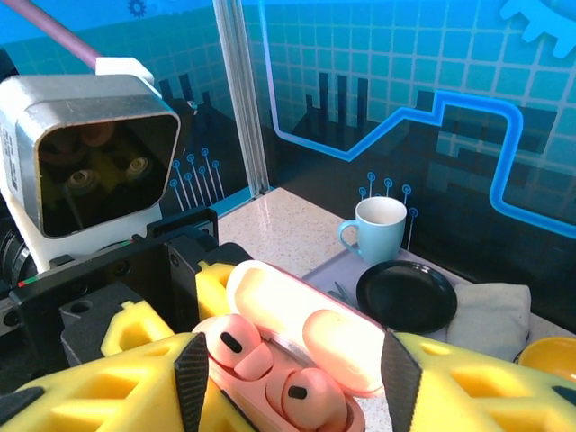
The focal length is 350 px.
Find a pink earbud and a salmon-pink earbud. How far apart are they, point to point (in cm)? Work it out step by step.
Pink earbud: pixel (235, 344), depth ~ 10.1 cm
Salmon-pink earbud: pixel (315, 405), depth ~ 9.0 cm
Difference in the image plane ~ 2.5 cm
Depth difference = 10.1 - 9.0 = 1.1 cm
Straight-line distance = sqrt(difference in the image plane**2 + depth difference**2) = sqrt(2.5**2 + 1.1**2) = 2.7 cm
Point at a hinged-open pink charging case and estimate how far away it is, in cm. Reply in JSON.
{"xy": [333, 333], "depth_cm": 10.4}
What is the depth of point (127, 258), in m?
0.13
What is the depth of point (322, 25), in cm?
58.0
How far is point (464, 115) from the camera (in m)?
0.47
